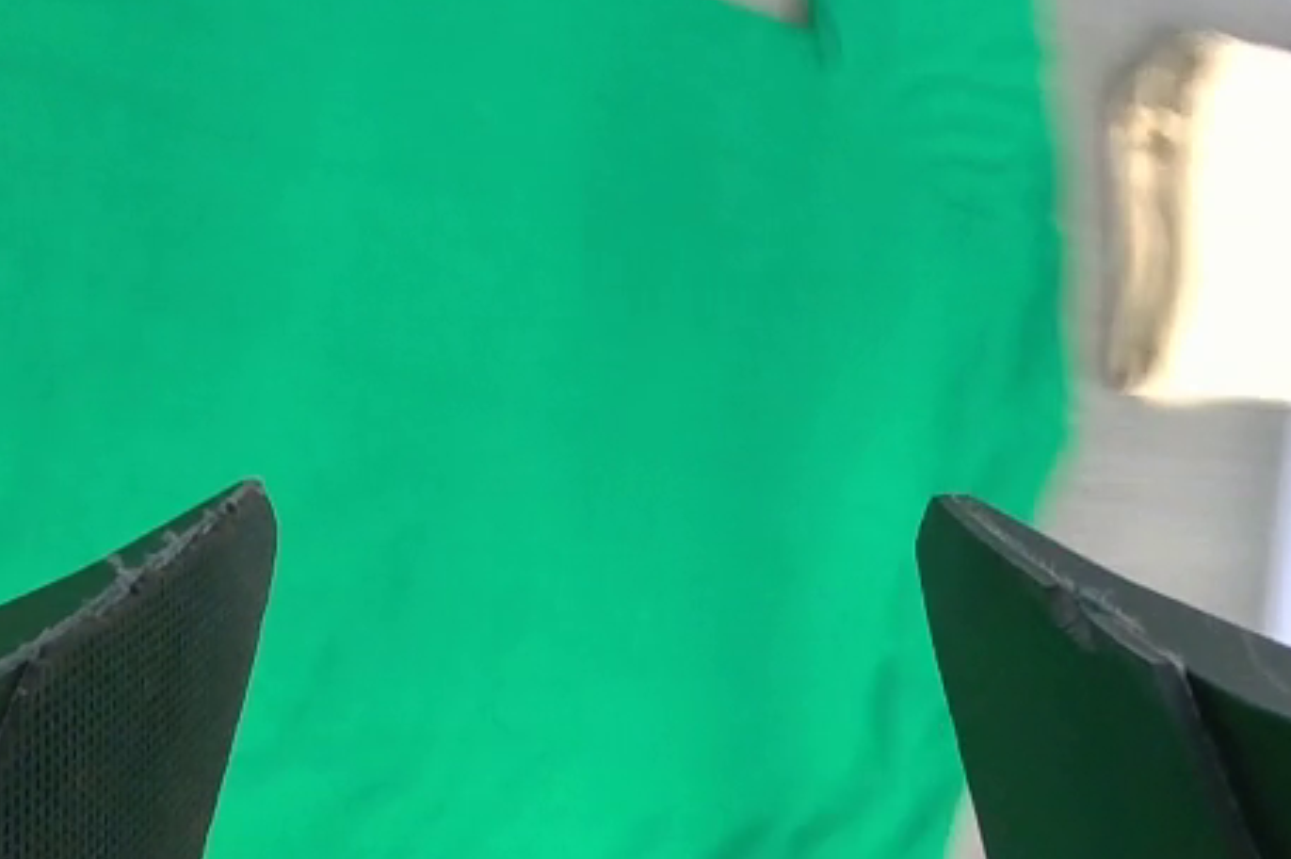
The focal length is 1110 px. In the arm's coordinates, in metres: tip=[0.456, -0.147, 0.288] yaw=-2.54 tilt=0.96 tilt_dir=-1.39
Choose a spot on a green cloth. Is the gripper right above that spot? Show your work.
Green cloth: pixel (600, 292)
Going straight down, the gripper lands at: (205, 398)
Gap right in the image ≈ 0.158 m
Gap up in the image ≈ 0.041 m
Image right, in the arm's axes = (cos(yaw), sin(yaw)) = (cos(-2.54), sin(-2.54)) = (-0.824, -0.566)
Image up, in the arm's axes = (-sin(yaw), cos(yaw)) = (0.566, -0.824)
Move = gap right × image right + gap up × image up = 0.158 × (-0.824, -0.566) + 0.041 × (0.566, -0.824) = (-0.107, -0.123) m
New position = tip + move = (0.456, -0.147) + (-0.107, -0.123) = (0.349, -0.270) m
Length of the move = √((-0.107)² + (-0.123)²) = 0.163 m
Lined up (within 0.02 m)? 0.163 ≥ 0.02, so no
